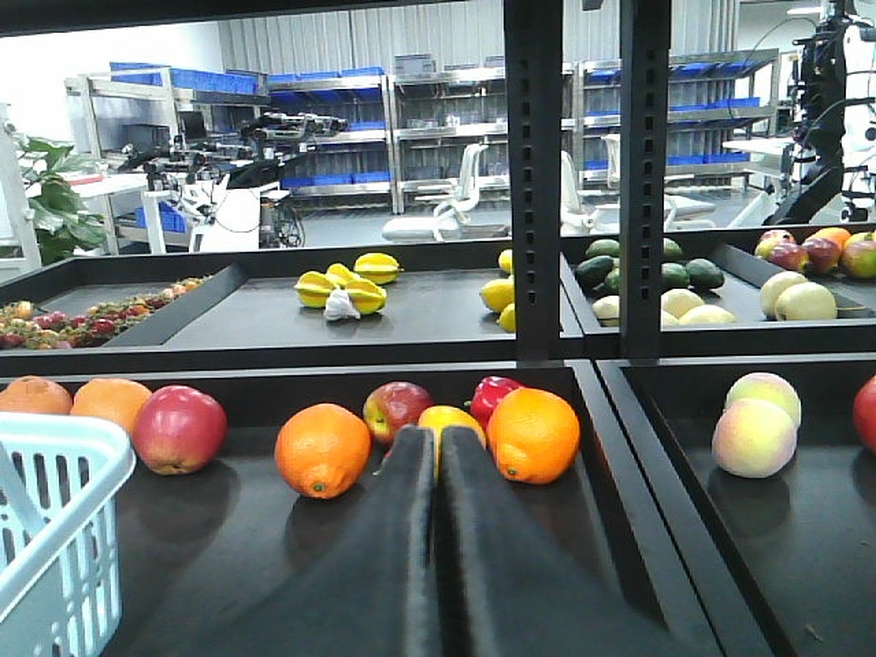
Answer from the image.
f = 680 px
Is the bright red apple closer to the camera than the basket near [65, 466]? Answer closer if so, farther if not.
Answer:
farther
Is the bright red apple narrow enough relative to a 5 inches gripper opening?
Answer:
yep
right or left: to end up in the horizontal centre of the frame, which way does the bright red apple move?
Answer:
right
